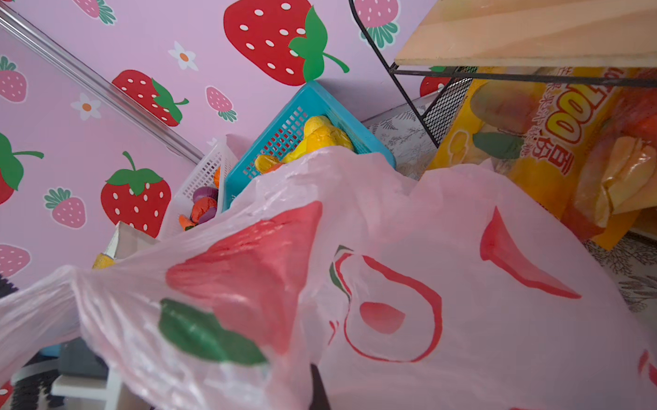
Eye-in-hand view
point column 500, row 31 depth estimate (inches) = 8
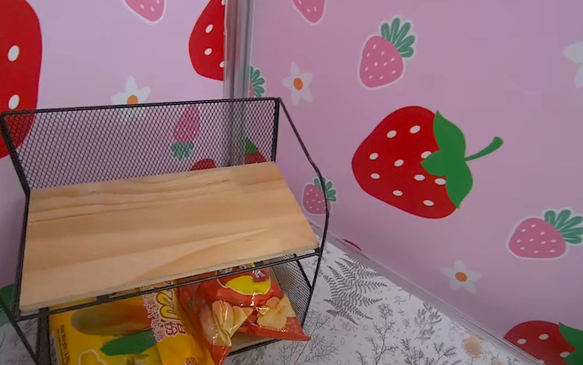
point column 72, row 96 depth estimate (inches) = 19
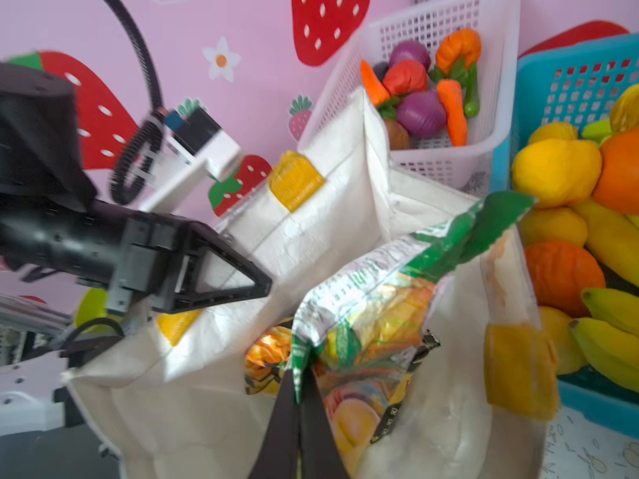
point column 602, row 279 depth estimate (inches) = 10
